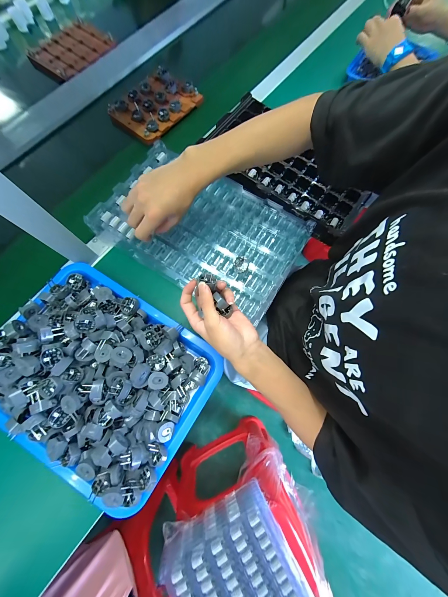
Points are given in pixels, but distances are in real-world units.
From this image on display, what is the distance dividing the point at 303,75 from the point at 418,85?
56.6 cm

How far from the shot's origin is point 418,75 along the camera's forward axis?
0.702 feet

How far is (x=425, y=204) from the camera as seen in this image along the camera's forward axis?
0.627ft

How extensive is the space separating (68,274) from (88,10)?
100.4 centimetres

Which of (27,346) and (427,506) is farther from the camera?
(27,346)

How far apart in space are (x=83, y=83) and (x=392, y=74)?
2.367 feet

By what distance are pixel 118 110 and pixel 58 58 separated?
0.26 metres

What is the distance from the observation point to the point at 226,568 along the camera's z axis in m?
0.43

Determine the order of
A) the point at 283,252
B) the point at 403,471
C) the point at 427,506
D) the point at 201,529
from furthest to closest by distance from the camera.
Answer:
the point at 201,529 > the point at 283,252 > the point at 403,471 > the point at 427,506

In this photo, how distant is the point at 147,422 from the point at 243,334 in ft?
0.65

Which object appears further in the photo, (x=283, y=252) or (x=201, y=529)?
(x=201, y=529)

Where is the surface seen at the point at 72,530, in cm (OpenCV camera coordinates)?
(-34.1, 52.4, 49.5)

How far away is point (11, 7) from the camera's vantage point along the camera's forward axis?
604 mm

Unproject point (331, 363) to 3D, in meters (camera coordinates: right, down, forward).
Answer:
(0.127, 0.076, 0.258)

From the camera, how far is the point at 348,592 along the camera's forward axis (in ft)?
2.78

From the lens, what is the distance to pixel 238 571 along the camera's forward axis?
1.406ft

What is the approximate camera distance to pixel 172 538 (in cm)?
49.4

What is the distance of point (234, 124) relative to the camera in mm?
500

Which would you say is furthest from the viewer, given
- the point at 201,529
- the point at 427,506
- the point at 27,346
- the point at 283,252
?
the point at 201,529

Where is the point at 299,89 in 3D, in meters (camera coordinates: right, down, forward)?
(0.216, -0.600, 0.630)

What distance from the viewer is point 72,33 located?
611mm

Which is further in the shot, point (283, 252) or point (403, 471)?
point (283, 252)

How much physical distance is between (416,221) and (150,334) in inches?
13.59
